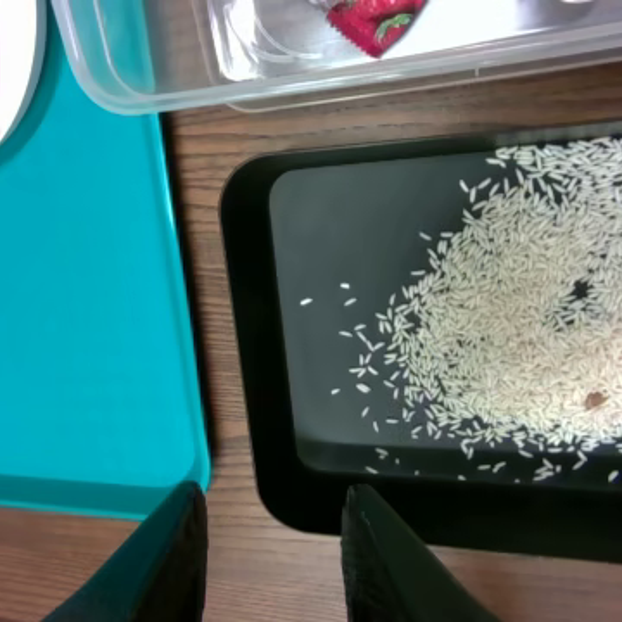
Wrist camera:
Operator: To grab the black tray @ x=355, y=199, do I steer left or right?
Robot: right
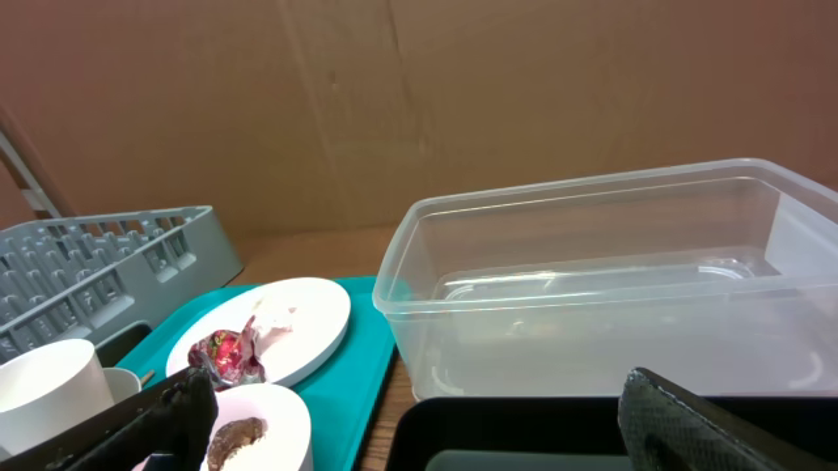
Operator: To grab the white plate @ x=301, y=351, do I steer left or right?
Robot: left
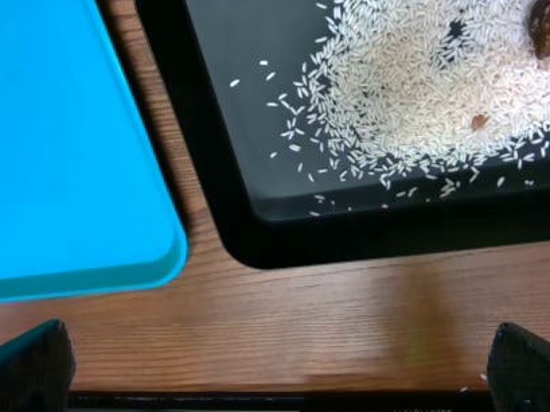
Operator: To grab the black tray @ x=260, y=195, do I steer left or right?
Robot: left
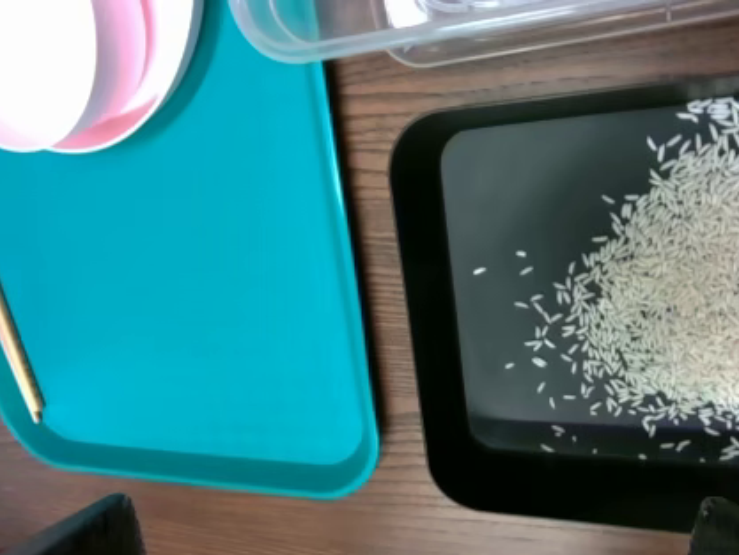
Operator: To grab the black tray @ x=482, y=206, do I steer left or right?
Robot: right
